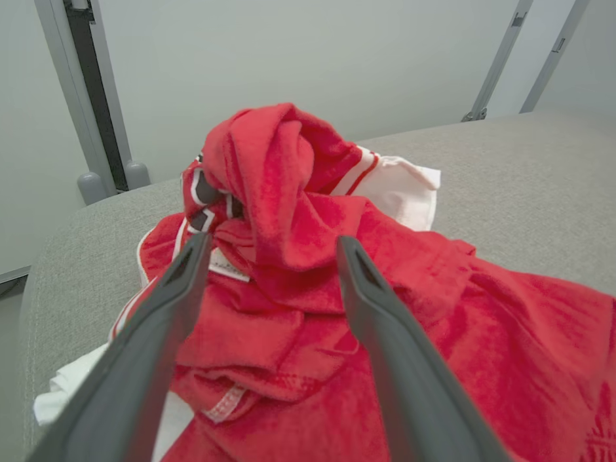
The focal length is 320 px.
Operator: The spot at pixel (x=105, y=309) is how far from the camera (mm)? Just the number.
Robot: 210
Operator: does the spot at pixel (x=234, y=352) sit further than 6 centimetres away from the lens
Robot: Yes.
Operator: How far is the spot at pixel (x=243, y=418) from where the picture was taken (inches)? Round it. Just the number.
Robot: 5
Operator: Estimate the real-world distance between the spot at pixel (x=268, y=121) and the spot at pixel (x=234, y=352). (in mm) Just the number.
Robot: 88
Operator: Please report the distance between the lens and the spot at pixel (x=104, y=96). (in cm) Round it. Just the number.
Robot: 46
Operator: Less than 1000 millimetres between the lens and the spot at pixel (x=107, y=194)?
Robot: Yes.
